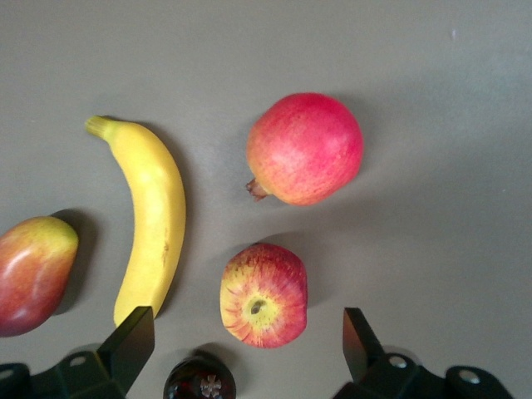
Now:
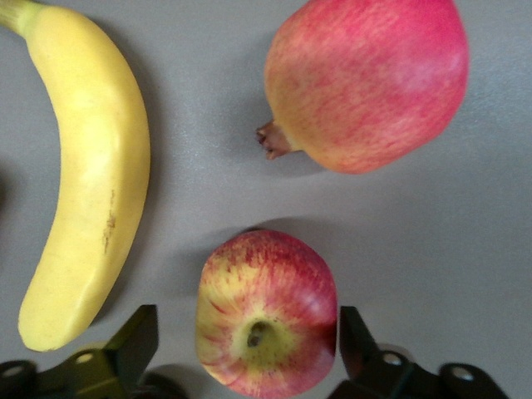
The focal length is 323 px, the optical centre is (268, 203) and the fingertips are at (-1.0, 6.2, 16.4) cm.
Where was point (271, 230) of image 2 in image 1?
[266, 243]
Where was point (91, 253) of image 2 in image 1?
[155, 267]
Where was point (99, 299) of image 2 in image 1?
[162, 296]
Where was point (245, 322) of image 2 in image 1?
[248, 299]
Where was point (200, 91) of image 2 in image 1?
[213, 158]
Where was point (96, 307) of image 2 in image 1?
[161, 301]
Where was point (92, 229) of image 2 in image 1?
[155, 252]
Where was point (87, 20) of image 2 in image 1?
[143, 129]
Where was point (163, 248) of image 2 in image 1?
[199, 260]
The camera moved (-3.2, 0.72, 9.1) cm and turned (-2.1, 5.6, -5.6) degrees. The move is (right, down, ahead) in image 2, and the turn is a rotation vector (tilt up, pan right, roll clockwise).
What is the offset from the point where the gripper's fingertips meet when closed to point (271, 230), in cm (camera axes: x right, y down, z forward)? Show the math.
Match in image 1: (266, 243)
Lens distortion: small
With the camera's turn undone = (266, 243) rotated by (2.1, -5.6, 5.6) degrees = (231, 229)
Disparity in x = 231 - 271 = -40 px
Pixels from centre = 231 - 268 = -37 px
Depth = (focal length * move right - pixels from centre * move ahead) / disparity = (323 * (-3.2) - (-37) * 9.1) / (-40) = (-1033.6 - (-336.7)) / (-40) = -696.9 / (-40) = 17.4 cm
Right of the camera = (x - centre x) * depth / focal length = (271 - 268) * 17.4 / 323 = 0.2 cm
Down from the camera = (y - centre y) * depth / focal length = (230 - 203) * 17.4 / 323 = 1.5 cm
From the fingertips = (right, down, depth) - fingertips = (0.2, 1.5, 17.4) - (-1.0, 6.2, 16.4) = (1.2, -4.7, 1.0) cm
Is that point where the fingertips would close? no
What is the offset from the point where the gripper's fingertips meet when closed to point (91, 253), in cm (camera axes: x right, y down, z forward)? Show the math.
Match in image 1: (155, 267)
Lens distortion: small
With the camera's turn undone = (155, 267) rotated by (2.1, -5.6, 5.6) degrees = (114, 244)
Disparity in x = 114 - 91 = 23 px
Pixels from centre = 114 - 268 = -154 px
Depth = (focal length * move right - pixels from centre * move ahead) / disparity = (323 * (-3.2) - (-154) * 9.1) / 23 = (-1033.6 - (-1401.4)) / 23 = 367.8 / 23 = 16.0 cm
Right of the camera = (x - centre x) * depth / focal length = (91 - 268) * 16.0 / 323 = -8.8 cm
Down from the camera = (y - centre y) * depth / focal length = (253 - 203) * 16.0 / 323 = 2.5 cm
From the fingertips = (right, down, depth) - fingertips = (-8.8, 2.5, 16.0) - (-1.0, 6.2, 16.4) = (-7.8, -3.7, -0.4) cm
Is that point where the fingertips would close? no
